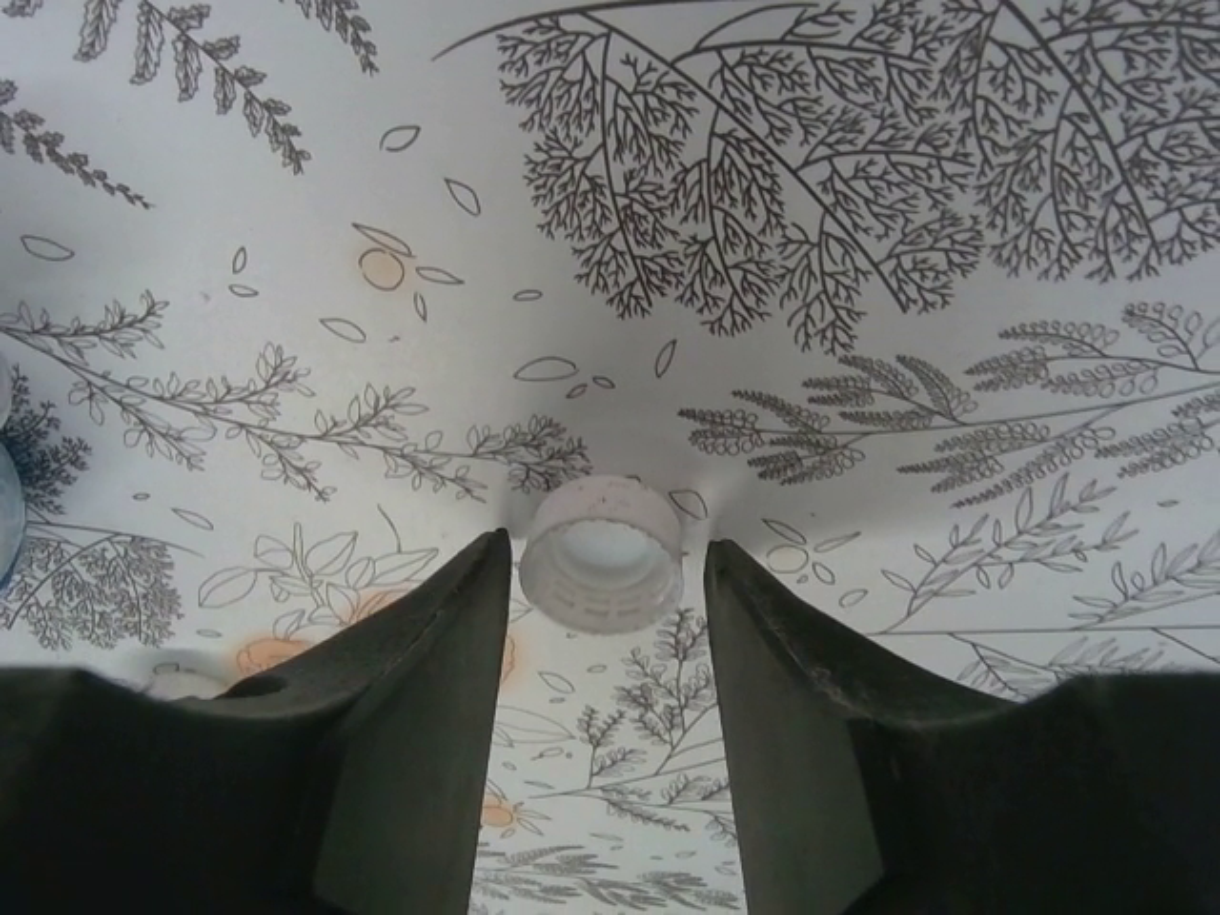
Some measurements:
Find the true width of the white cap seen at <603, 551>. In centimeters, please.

Side to side, the width of the white cap seen at <603, 551> is about 3.1 cm.

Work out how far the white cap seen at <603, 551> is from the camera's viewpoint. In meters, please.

The range from the camera to the white cap seen at <603, 551> is 0.150 m.

